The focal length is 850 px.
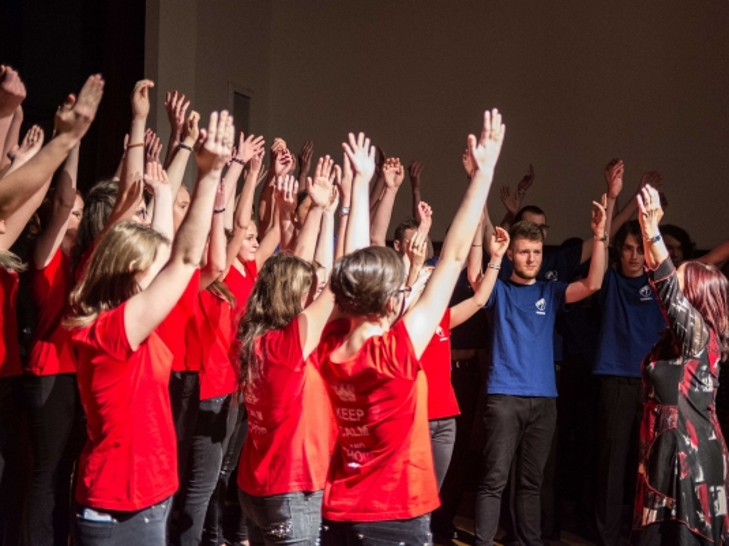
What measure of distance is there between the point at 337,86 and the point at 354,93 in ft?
0.48

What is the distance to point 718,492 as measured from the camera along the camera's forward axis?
2747 mm

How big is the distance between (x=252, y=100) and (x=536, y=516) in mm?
3597

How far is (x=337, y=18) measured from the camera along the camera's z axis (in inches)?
240

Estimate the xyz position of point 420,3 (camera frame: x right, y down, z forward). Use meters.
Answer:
(0.38, -1.86, 5.85)

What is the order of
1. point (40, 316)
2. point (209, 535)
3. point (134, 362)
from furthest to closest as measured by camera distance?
point (209, 535)
point (40, 316)
point (134, 362)

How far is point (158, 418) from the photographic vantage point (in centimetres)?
211

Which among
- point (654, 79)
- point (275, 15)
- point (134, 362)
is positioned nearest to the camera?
point (134, 362)

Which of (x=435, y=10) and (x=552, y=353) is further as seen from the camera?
(x=435, y=10)

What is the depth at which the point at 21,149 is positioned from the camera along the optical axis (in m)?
2.83

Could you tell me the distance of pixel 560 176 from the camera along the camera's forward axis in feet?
17.8

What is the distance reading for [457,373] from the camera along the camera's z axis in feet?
14.6

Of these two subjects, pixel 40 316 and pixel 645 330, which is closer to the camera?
pixel 40 316

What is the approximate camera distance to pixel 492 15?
564cm

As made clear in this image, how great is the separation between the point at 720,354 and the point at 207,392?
1878 millimetres

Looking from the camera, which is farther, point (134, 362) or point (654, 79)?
point (654, 79)

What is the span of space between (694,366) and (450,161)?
3.19m

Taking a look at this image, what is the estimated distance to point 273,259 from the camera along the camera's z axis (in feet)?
8.36

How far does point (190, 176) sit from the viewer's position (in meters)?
5.36

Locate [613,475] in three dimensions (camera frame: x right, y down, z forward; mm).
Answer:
(1101, 896, 3735)

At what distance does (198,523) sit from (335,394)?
138cm

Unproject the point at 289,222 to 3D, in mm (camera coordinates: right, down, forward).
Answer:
(-277, -187, 3159)

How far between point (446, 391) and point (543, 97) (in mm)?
2719
